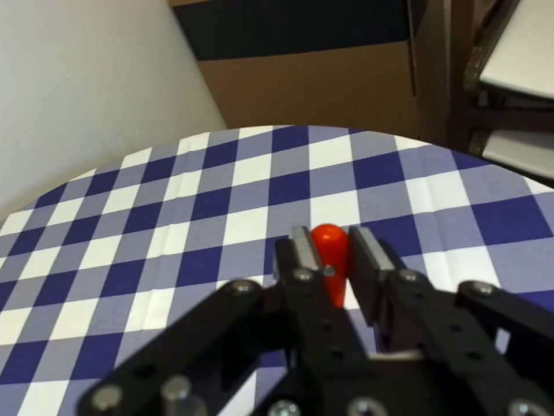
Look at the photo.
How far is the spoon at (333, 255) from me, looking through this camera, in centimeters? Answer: approximately 16.6 cm
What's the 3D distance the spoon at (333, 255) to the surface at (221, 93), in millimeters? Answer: approximately 1037 mm
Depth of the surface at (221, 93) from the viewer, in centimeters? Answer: approximately 113.5 cm
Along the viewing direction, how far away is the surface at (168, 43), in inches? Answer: approximately 39.0 in
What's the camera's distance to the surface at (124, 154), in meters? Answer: approximately 0.922 m
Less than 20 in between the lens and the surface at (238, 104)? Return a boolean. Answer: false
